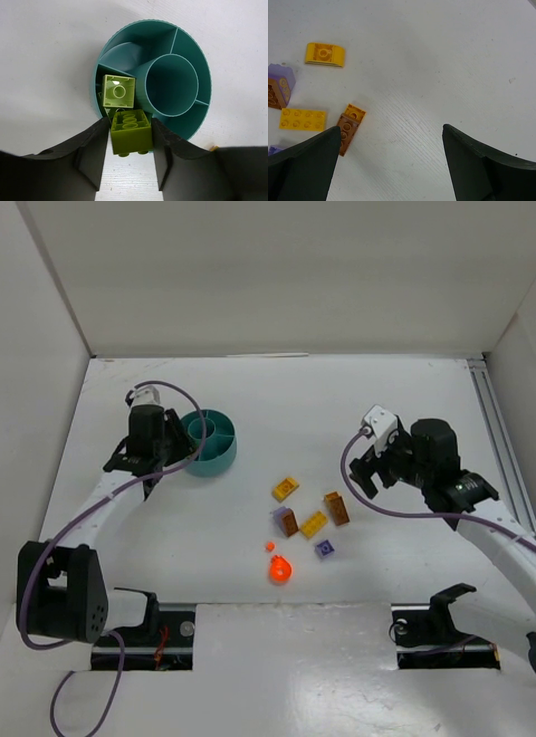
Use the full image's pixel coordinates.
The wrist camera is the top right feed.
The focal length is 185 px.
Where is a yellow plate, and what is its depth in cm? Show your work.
Pixel: (302, 119)
Opposite edges: (280, 118), (326, 121)
Apparent size = sqrt((326 - 280)^2 + (121 - 118)^2) = 46 px
Real size: about 6.6 cm
Depth = focal length * real size / apparent size = 185 * 6.6 / 46 = 26.5 cm
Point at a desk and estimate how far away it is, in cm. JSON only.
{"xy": [444, 48], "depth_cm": 35.9}
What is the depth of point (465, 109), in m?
0.348
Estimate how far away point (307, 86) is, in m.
0.304
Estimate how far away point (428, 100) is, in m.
0.337
